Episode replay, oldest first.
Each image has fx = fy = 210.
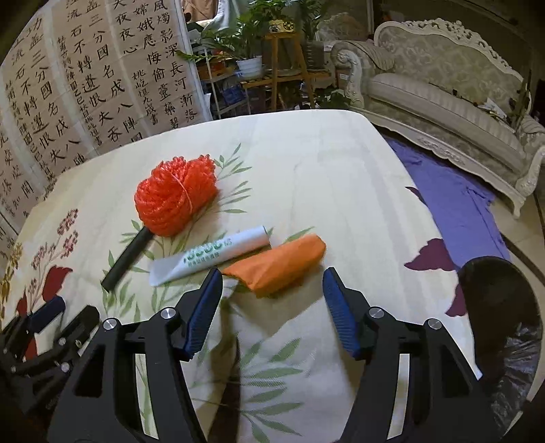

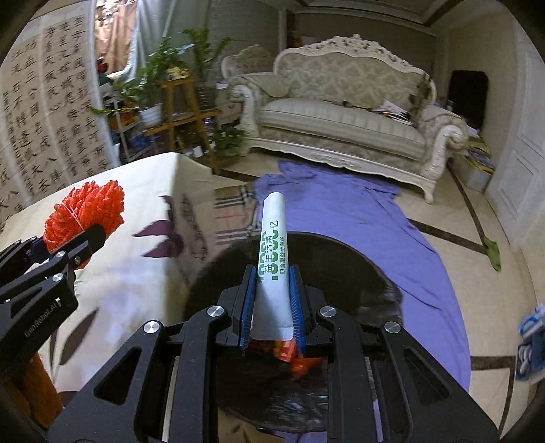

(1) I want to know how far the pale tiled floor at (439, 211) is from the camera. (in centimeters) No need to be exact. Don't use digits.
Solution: one hundred twenty-one centimetres
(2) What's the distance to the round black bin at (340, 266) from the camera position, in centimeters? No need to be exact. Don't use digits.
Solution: thirty centimetres
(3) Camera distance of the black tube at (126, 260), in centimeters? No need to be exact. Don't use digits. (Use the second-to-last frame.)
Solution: fourteen centimetres
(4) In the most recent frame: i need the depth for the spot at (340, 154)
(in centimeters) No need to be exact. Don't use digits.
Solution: one hundred forty-two centimetres
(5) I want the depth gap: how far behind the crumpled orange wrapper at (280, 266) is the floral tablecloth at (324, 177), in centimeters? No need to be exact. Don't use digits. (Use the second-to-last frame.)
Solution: eight centimetres
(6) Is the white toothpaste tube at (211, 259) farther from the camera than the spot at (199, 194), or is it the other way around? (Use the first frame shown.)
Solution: the spot at (199, 194)
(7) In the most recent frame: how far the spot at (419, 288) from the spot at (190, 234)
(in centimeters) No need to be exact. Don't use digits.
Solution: ninety-nine centimetres
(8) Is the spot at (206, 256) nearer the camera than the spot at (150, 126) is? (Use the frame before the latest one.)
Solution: yes
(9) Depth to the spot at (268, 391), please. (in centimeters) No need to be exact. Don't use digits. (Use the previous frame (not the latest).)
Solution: eight centimetres
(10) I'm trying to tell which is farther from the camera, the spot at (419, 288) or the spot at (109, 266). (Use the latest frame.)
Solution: the spot at (419, 288)
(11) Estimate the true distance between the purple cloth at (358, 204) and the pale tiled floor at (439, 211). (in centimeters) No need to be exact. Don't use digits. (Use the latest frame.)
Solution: seventy-one centimetres
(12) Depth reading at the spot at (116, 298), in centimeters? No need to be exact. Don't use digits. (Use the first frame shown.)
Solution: thirteen centimetres
